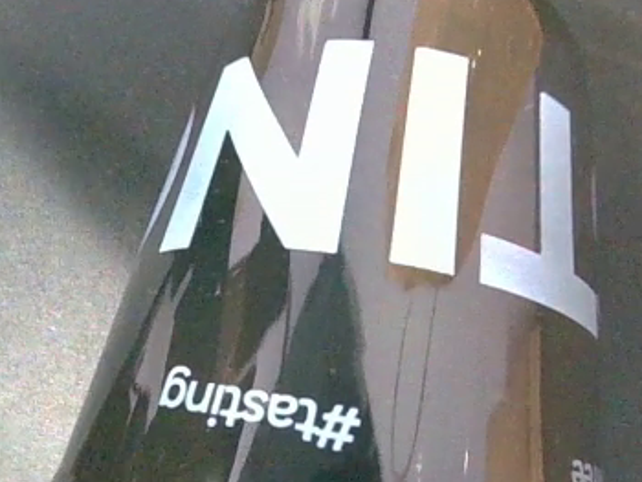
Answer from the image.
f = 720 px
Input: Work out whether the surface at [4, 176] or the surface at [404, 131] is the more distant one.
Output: the surface at [4, 176]
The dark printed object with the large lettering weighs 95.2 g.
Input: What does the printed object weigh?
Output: The printed object weighs 95.2 g.
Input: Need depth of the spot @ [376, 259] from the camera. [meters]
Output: 0.086 m
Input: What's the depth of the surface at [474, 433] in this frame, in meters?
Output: 0.080 m
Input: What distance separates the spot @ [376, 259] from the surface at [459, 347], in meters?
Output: 0.014 m
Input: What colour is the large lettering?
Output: The large lettering is white.
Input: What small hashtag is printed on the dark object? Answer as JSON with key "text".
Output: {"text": "#tasting"}
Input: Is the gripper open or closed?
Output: No gripper is visible
